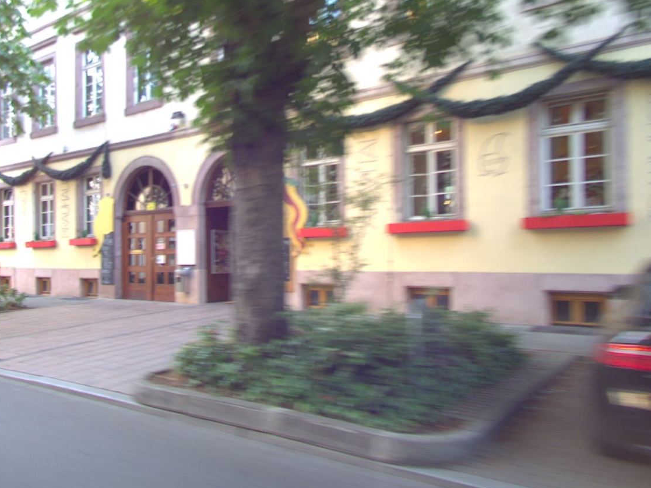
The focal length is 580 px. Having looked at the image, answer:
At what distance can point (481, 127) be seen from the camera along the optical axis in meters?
10.7

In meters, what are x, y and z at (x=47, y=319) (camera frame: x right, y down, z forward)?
(-5.96, 1.59, 11.74)

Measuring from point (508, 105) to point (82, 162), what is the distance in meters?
12.1

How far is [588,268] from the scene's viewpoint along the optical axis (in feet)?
32.3

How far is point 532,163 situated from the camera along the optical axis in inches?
404

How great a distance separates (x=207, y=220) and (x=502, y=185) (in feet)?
23.4

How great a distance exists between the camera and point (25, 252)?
59.8 feet

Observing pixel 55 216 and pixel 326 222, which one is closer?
pixel 326 222

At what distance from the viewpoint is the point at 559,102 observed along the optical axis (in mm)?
10813

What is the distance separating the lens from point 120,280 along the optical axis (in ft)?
52.5

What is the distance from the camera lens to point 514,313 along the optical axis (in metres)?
10.4

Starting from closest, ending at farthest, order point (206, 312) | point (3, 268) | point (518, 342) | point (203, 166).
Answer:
point (518, 342), point (206, 312), point (203, 166), point (3, 268)

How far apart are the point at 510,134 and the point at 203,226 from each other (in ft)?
24.3

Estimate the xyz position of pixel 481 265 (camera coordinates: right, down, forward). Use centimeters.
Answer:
(265, 36, 1065)

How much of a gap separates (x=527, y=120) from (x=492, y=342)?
5125 millimetres

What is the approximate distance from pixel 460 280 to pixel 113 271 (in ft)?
31.8

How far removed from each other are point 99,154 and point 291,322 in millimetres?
12869

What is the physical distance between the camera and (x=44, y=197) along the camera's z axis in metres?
18.2

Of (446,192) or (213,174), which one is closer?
(446,192)

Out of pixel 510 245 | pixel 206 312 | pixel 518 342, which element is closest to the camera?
pixel 518 342

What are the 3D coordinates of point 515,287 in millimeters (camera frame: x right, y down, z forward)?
(3123, 709, 10353)

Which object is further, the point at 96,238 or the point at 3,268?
the point at 3,268

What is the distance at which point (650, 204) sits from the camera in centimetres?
945
